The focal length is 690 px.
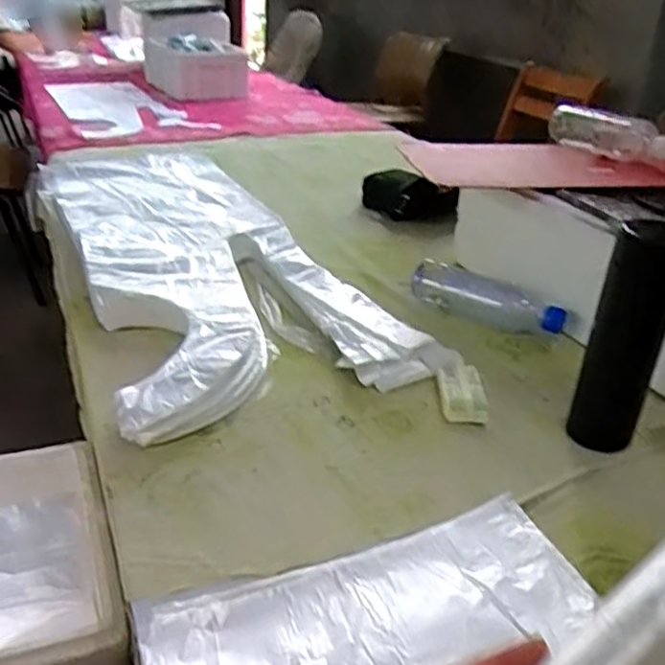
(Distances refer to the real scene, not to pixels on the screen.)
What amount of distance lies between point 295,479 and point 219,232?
21.88 inches

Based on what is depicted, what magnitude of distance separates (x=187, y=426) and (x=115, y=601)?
6.74 inches

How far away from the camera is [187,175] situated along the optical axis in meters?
1.42

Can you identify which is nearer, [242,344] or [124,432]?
[124,432]

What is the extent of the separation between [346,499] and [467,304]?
0.42 metres

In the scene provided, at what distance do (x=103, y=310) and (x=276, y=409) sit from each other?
30.3cm

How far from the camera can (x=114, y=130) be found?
1774mm

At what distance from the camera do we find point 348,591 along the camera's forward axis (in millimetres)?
501

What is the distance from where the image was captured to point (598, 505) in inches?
23.88

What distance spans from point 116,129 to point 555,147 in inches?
44.76

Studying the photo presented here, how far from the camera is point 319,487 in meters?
0.62

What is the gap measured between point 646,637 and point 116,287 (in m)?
0.74

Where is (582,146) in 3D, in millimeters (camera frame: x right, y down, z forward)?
(436, -325, 1204)

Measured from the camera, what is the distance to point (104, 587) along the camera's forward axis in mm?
584

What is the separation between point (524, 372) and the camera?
80.4 centimetres

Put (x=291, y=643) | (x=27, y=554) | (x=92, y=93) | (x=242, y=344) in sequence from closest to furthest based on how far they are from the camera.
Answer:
(x=291, y=643), (x=27, y=554), (x=242, y=344), (x=92, y=93)

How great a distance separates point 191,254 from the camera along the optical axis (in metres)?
1.00

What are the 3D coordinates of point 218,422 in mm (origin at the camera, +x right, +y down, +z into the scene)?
(-115, 91, 698)

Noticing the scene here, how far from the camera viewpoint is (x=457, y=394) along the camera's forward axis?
2.365 feet

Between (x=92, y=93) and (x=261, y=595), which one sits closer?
(x=261, y=595)

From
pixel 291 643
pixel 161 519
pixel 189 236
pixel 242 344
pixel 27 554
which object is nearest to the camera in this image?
pixel 291 643

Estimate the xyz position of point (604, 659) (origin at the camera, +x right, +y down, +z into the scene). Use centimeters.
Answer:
(12.0, 14.5, 30.5)

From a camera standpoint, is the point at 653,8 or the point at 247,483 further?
the point at 653,8
